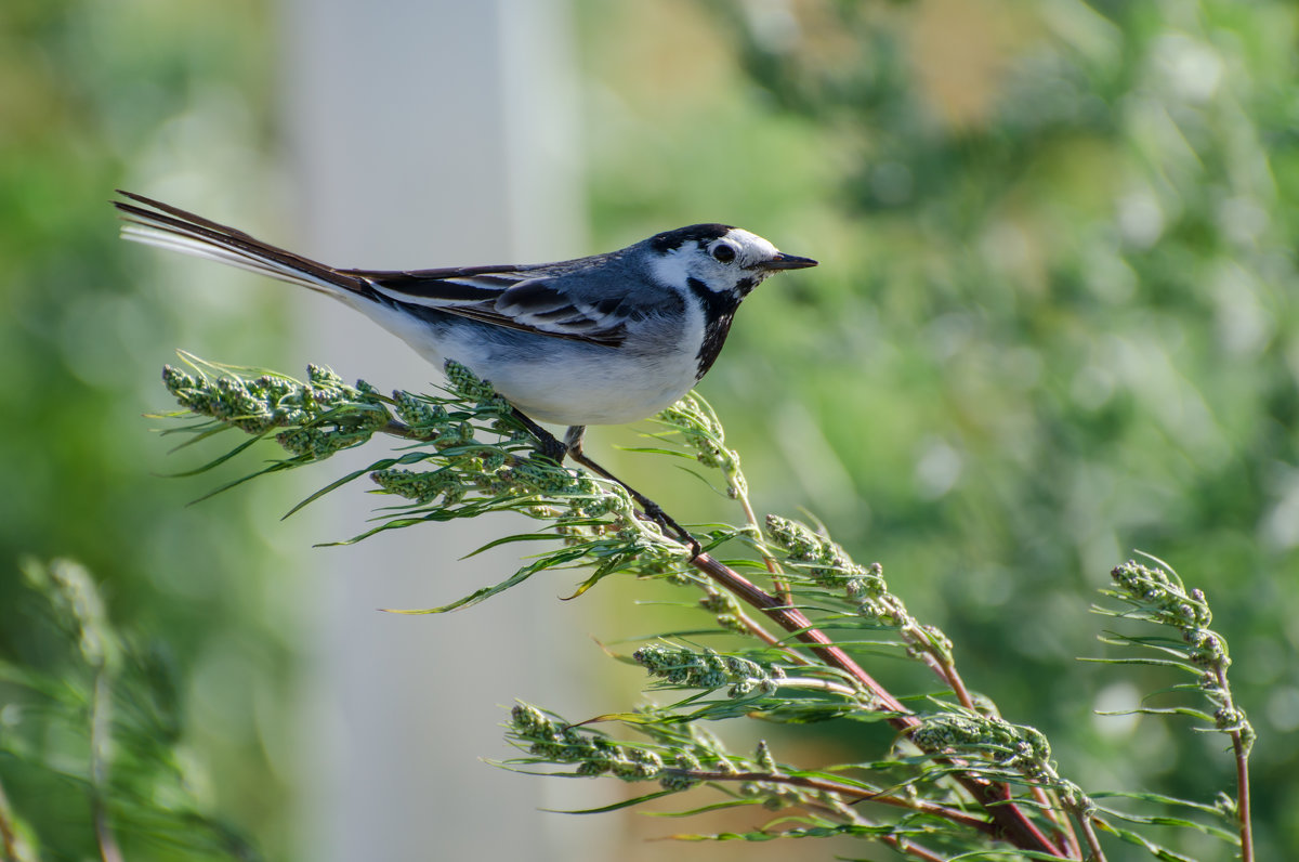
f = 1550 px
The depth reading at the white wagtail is 39.6 cm.
